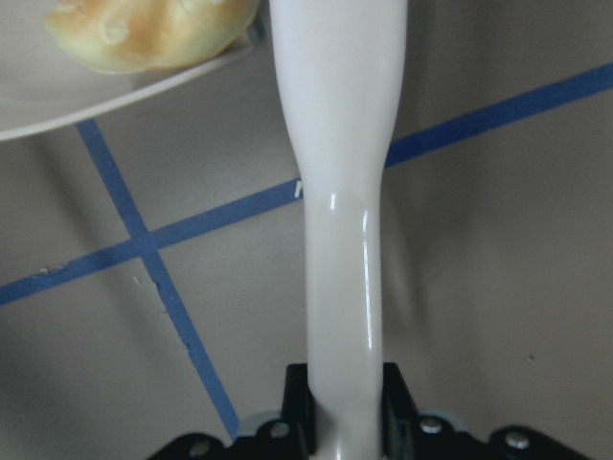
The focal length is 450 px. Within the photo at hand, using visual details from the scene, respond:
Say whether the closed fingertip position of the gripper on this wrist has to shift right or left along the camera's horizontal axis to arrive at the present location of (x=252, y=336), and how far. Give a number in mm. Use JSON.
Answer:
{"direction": "left", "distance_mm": 41}

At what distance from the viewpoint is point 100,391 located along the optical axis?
24.7cm

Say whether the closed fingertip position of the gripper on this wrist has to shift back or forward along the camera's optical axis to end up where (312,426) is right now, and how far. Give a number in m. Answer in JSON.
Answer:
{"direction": "back", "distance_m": 0.029}

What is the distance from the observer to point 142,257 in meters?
0.221

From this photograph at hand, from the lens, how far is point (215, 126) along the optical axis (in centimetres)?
19.8

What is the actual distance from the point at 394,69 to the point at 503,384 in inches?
6.84

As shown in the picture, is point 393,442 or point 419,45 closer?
point 393,442

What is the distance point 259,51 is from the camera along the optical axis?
0.187 meters

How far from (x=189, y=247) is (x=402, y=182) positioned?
10.6 cm

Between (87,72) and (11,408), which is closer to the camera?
(87,72)

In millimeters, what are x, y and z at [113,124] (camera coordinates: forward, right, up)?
(201, -88, 49)

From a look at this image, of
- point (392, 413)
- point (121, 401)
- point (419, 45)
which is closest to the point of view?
point (392, 413)

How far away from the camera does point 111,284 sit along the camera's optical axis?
0.226m

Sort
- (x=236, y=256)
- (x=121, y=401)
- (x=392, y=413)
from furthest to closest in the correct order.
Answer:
(x=121, y=401) → (x=236, y=256) → (x=392, y=413)

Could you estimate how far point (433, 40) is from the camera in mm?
181

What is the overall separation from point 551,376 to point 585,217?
0.082 metres

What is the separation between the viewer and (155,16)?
15.8 centimetres

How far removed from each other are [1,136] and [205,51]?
3.93 inches

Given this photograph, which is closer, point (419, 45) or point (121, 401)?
point (419, 45)

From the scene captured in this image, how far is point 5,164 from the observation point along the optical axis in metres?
0.211

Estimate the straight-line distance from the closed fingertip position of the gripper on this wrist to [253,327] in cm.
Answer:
7.8

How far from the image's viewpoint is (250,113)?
0.195 metres

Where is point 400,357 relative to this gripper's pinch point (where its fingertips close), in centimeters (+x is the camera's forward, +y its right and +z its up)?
(6.5, 3.5, -0.6)

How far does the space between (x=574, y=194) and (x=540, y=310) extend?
57mm

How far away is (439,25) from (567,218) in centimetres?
10.2

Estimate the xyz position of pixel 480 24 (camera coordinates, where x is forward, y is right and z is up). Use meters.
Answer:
(0.178, 0.069, 0.083)

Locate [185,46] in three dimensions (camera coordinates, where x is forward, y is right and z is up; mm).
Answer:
(164, -45, 68)
